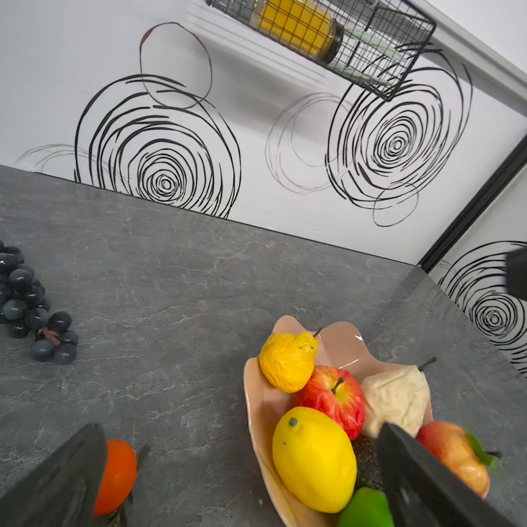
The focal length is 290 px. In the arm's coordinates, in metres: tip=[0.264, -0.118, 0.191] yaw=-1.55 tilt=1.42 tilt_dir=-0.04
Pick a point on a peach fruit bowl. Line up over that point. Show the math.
Peach fruit bowl: at (250, 401)
Where the gripper would land: below the picture
Gap right in the picture ~ 0.060 m
Gap up in the picture ~ 0.096 m
Picture right, in the arm's axes = (cos(yaw), sin(yaw)) = (cos(-1.55), sin(-1.55)) = (0.021, -1.000)
Picture up, in the arm's axes = (-sin(yaw), cos(yaw)) = (1.000, 0.021)
Move = gap right * picture right + gap up * picture up = 0.060 * (0.021, -1.000) + 0.096 * (1.000, 0.021) = (0.097, -0.058) m
New position = tip + move = (0.264, -0.118) + (0.097, -0.058) = (0.361, -0.176) m
Length of the move = sqrt(0.097**2 + (-0.058)**2) = 0.113 m
Lined up before the move (within 0.02 m)? 0.113 >= 0.02, so no
